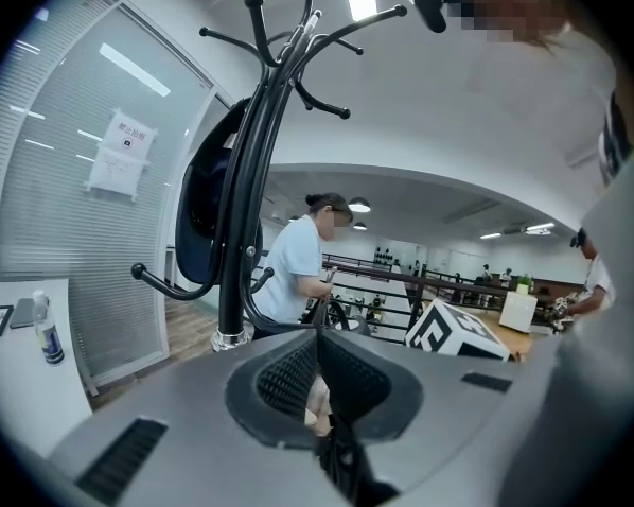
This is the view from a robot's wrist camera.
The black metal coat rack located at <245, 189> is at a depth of 16.8 cm.
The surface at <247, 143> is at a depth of 16.5 cm.
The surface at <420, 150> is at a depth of 143.8 cm.
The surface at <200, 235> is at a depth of 18.9 cm.
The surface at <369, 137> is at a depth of 159.0 cm.
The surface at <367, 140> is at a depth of 160.0 cm.
